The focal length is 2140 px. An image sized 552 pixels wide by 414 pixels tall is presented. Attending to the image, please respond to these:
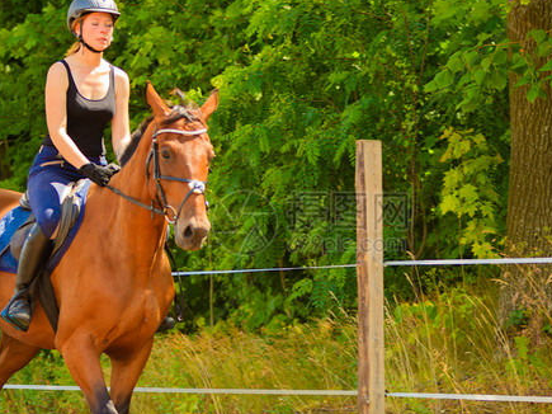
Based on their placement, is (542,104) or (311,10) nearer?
(542,104)

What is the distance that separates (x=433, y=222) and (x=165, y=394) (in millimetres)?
3603

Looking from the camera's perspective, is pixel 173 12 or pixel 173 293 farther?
pixel 173 12

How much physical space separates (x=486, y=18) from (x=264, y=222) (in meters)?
3.83

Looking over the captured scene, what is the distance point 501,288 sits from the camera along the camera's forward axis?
17608 millimetres

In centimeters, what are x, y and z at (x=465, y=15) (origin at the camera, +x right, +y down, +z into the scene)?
(172, -174, 1949)

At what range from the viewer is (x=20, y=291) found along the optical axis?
44.4 ft

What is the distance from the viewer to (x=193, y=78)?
24.1 m

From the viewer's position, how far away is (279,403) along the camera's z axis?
1785 cm

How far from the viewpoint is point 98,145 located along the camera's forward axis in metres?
14.3

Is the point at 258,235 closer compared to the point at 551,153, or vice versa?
the point at 551,153

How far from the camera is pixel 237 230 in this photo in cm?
2196

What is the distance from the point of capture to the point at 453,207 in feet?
62.8

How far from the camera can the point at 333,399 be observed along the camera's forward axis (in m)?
17.6

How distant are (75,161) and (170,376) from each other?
705 centimetres

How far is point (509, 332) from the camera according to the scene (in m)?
17.2

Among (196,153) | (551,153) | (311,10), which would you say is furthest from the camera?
(311,10)

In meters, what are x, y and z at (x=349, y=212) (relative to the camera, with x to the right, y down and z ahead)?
(0.73, 0.06, 21.23)

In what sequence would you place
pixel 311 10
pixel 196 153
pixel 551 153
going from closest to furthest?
pixel 196 153 < pixel 551 153 < pixel 311 10

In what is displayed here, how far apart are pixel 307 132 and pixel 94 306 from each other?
7.80m

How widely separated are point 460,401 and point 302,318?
7895mm

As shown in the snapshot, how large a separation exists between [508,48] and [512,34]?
3.78 feet

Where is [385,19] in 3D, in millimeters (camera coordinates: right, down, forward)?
(1071, -1836, 21032)
